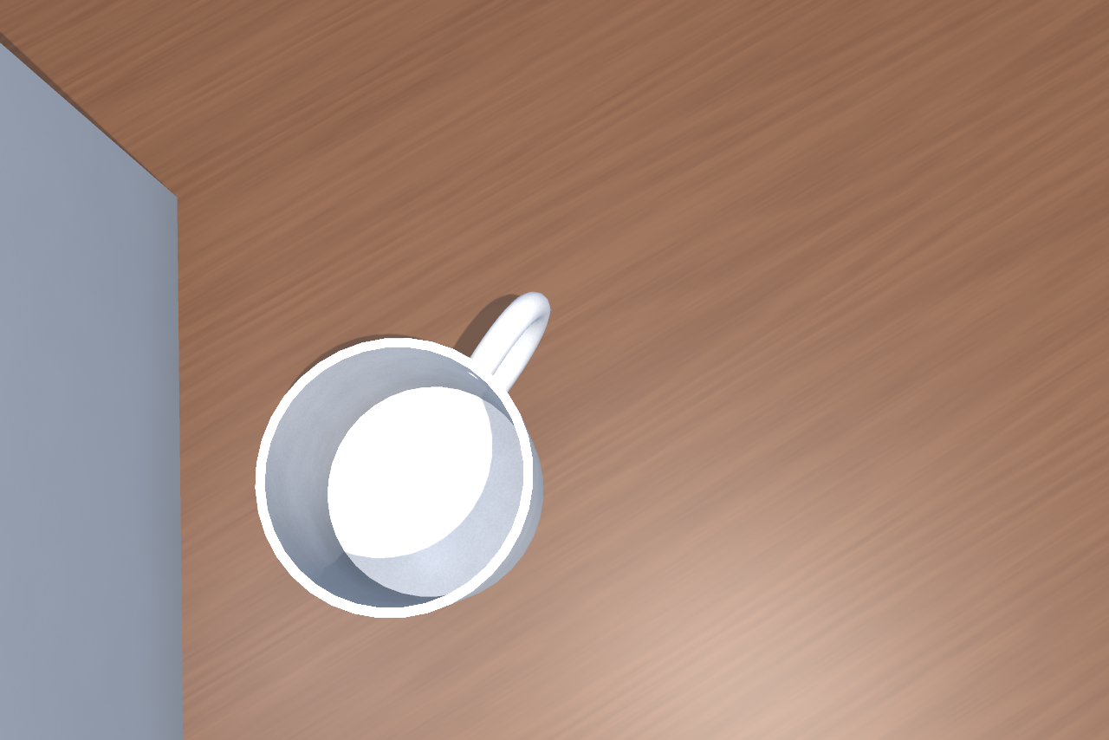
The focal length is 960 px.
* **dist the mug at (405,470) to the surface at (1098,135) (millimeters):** 315
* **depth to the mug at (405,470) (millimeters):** 376
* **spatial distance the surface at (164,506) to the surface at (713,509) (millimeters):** 210
